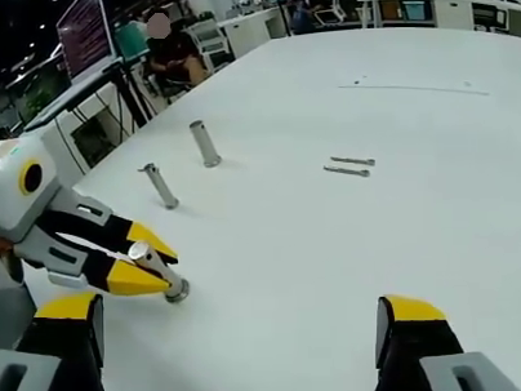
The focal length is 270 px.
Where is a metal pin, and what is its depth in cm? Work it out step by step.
Pixel: (210, 154)
Edge pixels: (193, 123), (215, 166)
Span in the image = sqrt((215 - 193)^2 + (166 - 123)^2) = 48 px
True span: about 6.8 cm
Depth = focal length * true span / span in the image = 270 * 6.8 / 48 = 38.2 cm
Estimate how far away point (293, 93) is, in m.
0.50
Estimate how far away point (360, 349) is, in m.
0.14
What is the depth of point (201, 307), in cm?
21.1
